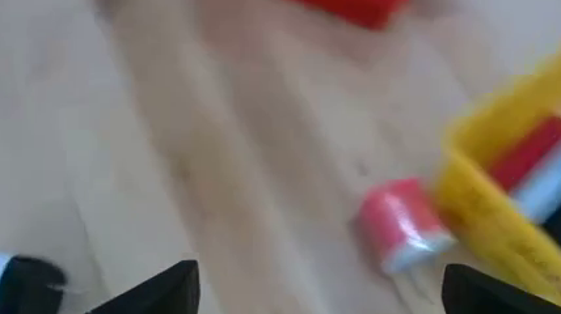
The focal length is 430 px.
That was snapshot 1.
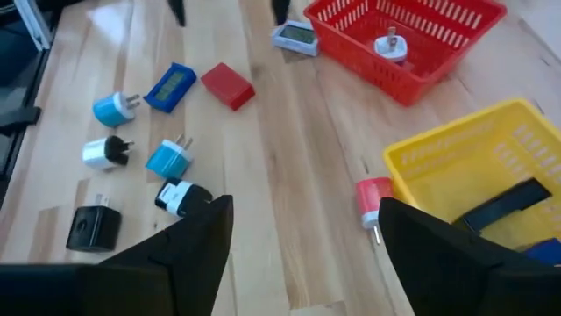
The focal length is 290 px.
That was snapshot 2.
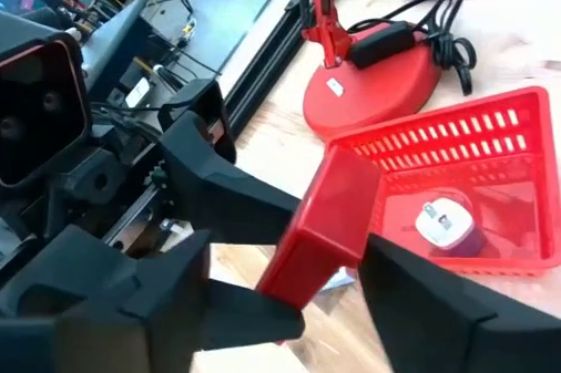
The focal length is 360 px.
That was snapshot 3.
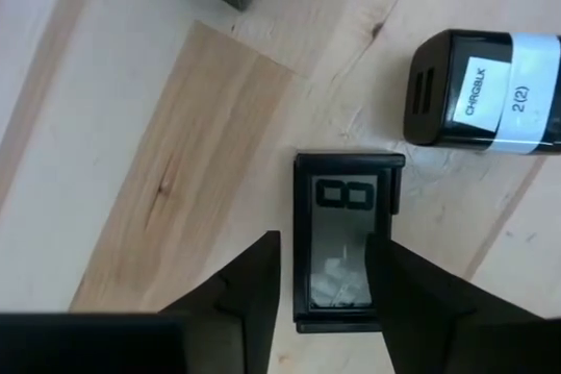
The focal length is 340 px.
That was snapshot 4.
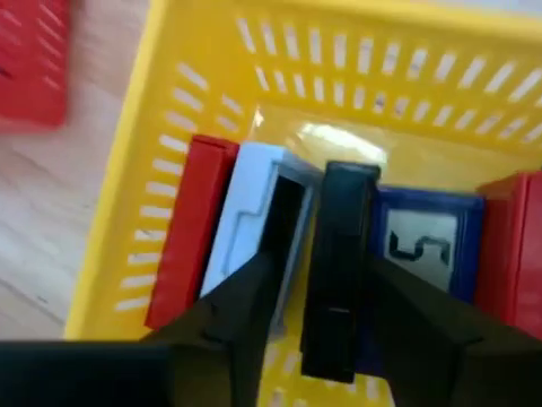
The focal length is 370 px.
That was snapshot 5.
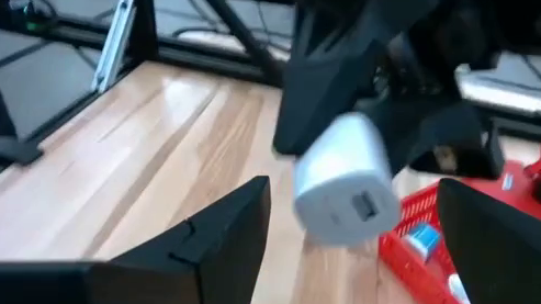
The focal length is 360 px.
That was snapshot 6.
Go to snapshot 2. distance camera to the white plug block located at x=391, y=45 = 0.275 m.
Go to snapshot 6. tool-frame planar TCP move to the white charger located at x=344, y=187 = 0.005 m to the left and 0.007 m up.
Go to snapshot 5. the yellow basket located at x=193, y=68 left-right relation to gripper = Left.
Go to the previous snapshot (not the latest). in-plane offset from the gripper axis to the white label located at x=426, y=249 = 0.029 m to the right and 0.009 m up.
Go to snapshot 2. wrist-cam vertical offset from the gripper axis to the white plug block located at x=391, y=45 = 0.062 m up.
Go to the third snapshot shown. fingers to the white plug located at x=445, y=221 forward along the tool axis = 0.113 m.
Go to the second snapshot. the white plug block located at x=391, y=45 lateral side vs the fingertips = Right.
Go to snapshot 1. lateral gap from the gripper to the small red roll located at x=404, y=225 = 0.041 m to the right.
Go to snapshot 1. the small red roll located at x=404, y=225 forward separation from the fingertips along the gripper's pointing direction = 0.073 m.
